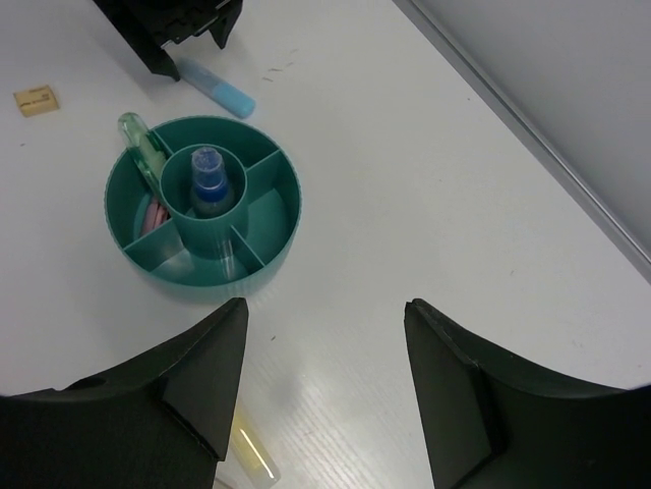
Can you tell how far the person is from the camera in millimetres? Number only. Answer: Not visible.
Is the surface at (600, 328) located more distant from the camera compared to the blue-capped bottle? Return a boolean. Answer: True
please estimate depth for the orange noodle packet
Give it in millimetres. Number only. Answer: No orange noodle packet in view.
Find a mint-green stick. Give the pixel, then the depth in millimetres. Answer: (140, 147), 305 millimetres
